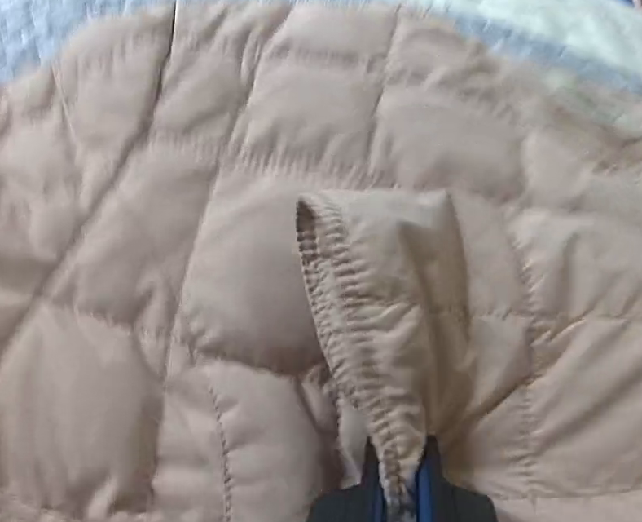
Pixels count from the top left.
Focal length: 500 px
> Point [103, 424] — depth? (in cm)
11.9 cm
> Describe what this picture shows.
A dark gripper with blue inner surfaces is pinching the edge of a beige quilted item, which lies on a light blue and whitish fabric.
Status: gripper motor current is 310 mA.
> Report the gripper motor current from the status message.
The gripper motor current is 310 mA.
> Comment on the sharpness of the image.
Somewhat soft and slightly blurry.
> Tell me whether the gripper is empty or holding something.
The gripper is holding a pinched fold of fabric.
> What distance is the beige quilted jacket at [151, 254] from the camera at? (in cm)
15.0 cm
